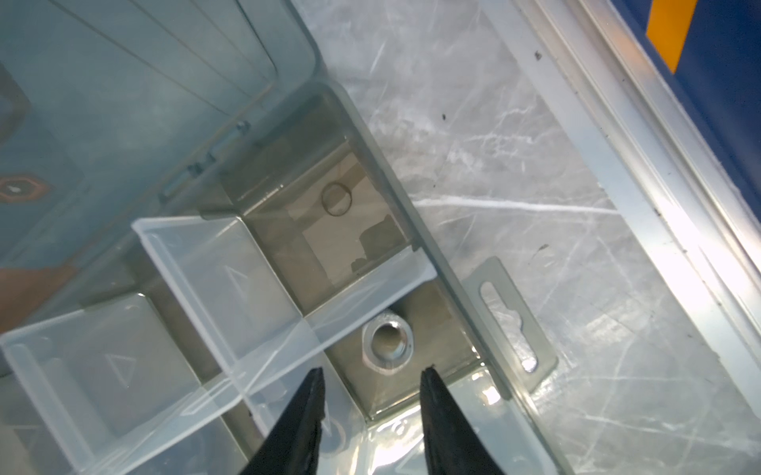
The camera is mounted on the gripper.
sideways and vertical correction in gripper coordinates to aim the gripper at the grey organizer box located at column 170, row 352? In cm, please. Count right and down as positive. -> (-11.2, 3.3)
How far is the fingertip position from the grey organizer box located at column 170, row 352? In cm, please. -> 12.4
